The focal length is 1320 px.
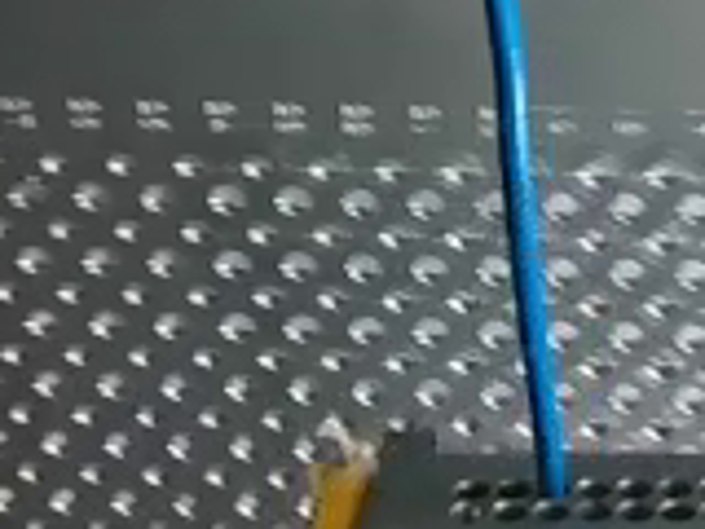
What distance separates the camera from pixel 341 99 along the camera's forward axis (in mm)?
394

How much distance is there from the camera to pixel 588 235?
0.390m

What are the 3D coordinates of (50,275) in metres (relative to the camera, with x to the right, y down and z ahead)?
(-0.091, 0.004, 0.427)

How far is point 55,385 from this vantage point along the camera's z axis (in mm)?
440

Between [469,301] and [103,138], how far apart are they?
118 mm

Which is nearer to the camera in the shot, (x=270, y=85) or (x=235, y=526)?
(x=270, y=85)

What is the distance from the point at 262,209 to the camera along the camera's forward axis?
16.05 inches

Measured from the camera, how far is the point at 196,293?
421mm

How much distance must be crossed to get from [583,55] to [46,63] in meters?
0.156

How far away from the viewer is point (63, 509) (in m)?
0.450

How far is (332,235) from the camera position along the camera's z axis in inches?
16.07

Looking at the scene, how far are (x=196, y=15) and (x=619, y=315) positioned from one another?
5.92 inches

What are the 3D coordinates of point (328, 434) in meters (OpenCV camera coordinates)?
(-0.008, 0.054, 0.424)

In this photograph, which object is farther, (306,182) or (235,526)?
(235,526)

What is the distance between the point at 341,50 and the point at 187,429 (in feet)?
0.429

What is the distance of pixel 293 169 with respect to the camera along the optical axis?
40.2 centimetres

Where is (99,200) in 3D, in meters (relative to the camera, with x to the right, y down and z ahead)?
(-0.075, -0.019, 0.421)

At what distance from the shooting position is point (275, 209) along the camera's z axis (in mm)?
407

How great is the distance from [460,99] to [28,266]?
0.144m

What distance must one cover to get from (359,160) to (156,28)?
2.68 inches
